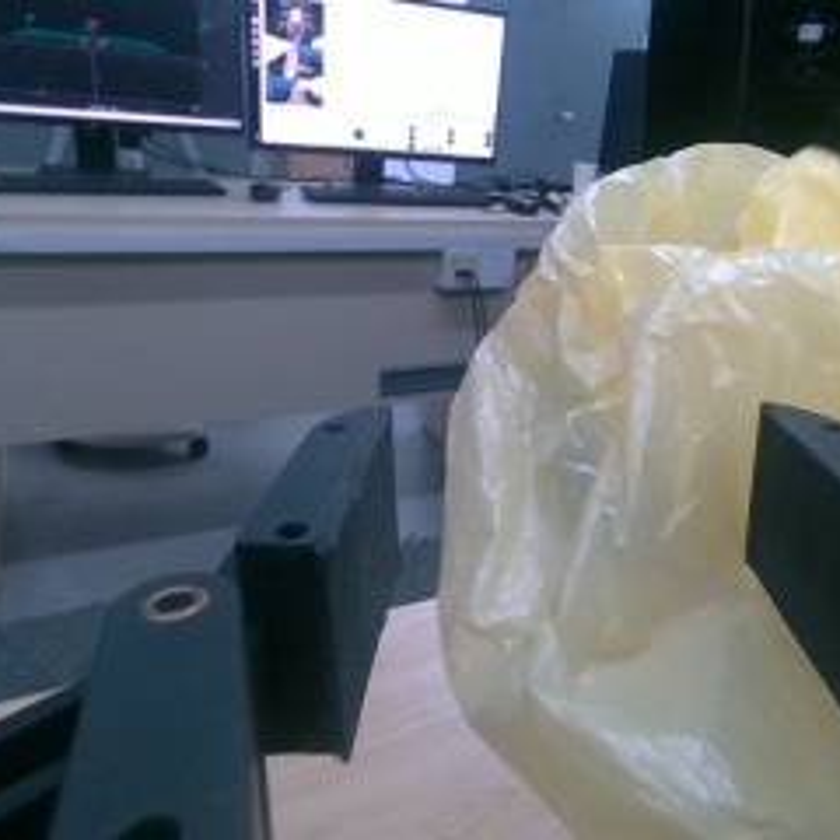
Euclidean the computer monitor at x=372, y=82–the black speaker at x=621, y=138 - 84.2 cm
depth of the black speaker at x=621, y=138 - 225.4 cm
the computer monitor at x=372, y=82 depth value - 172.8 cm
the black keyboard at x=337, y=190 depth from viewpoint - 172.2 cm
